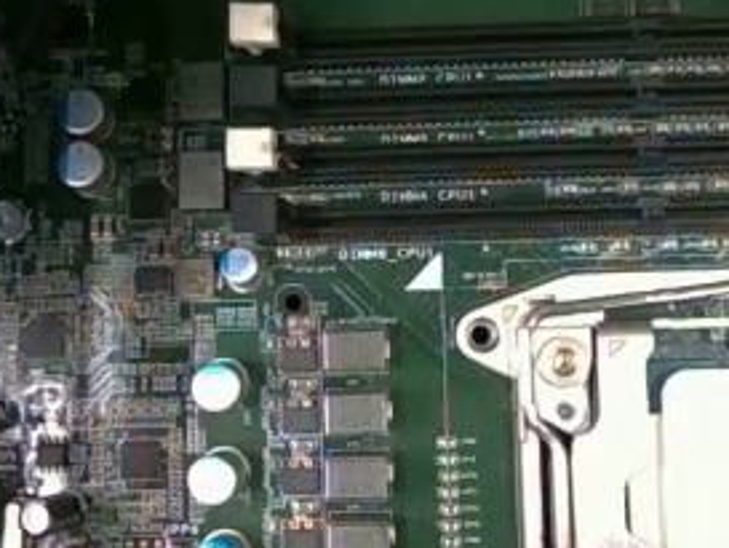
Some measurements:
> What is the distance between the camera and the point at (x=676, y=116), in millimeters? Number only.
179
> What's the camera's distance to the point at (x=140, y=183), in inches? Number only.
7.2
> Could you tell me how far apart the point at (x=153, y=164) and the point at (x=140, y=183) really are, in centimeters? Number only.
0.4
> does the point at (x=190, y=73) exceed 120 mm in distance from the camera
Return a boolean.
True
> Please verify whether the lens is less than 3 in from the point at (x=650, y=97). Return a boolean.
False
